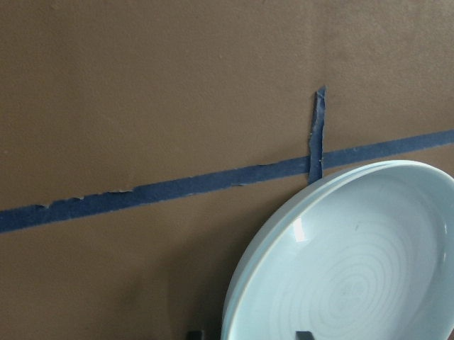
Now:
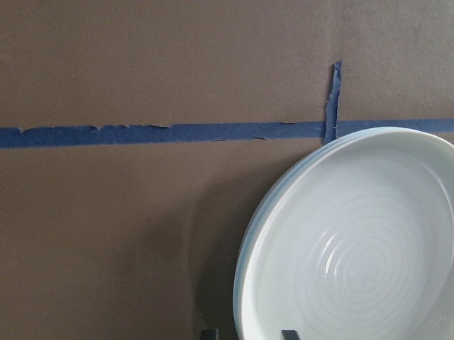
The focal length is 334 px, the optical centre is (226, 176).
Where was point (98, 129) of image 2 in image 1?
[47, 206]
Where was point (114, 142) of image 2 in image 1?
[68, 217]
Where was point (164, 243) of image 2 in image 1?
[140, 310]
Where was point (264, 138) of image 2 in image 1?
[242, 184]
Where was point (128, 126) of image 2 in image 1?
[82, 198]
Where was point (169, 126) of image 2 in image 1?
[132, 189]
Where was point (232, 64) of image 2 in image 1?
[198, 109]
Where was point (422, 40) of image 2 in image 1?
[415, 49]
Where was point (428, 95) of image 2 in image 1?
[421, 109]
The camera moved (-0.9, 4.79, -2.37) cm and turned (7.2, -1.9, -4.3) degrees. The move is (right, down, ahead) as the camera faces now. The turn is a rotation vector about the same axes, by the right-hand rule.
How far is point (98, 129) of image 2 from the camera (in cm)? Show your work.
Match in image 1: (47, 206)
Lens distortion: small
With the camera's turn undone = (47, 206) rotated by (-7.2, 1.9, 4.3) degrees = (55, 235)
Disparity in y = 235 − 129 = 106 px
Pixels from centre = 235 − 176 = 59 px
Depth = (focal length × move down − pixels from centre × move ahead) / disparity = (334 × 4.79 − 59 × (-2.37)) / 106 = (1599.86 − (-139.83)) / 106 = 1739.69 / 106 = 16.4 cm
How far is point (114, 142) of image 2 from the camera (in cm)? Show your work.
Match in image 1: (68, 217)
Lens distortion: small
With the camera's turn undone = (68, 217) rotated by (-7.2, 1.9, 4.3) degrees = (74, 248)
Disparity in y = 248 − 142 = 106 px
Pixels from centre = 248 − 176 = 72 px
Depth = (focal length × move down − pixels from centre × move ahead) / disparity = (334 × 4.79 − 72 × (-2.37)) / 106 = (1599.86 − (-170.64)) / 106 = 1770.5 / 106 = 16.7 cm
